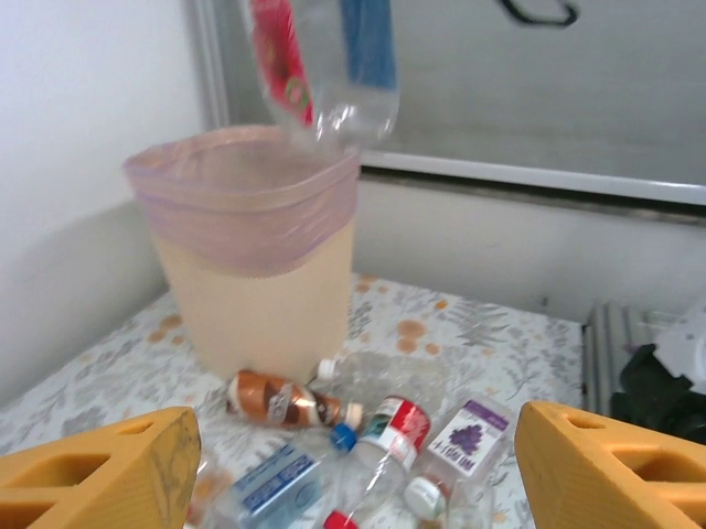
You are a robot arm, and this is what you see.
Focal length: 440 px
what's the forward distance to the pink-and-cream bin @ [256, 281] from the fingertips along the tool axis
354 mm from the fingertips.

Where's the pink-and-cream bin @ [256, 281] relative to the claw, left or right?
Left, no doubt.

